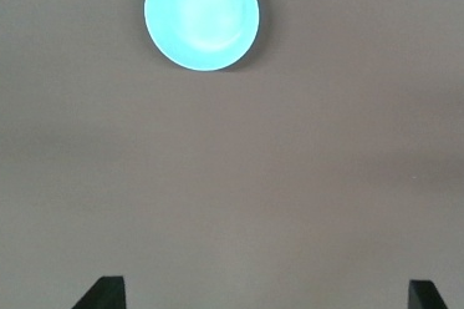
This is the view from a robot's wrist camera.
**Do I correct left or right to get aligned with the light blue bowl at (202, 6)?**
Left

**Given the gripper's current pointing direction, how far ahead of the fingertips is the light blue bowl? Answer in millimeters.**
400 mm

**What is the vertical displacement of the light blue bowl from the gripper axis in the gripper's own frame? Answer in millimeters.**
137 mm up

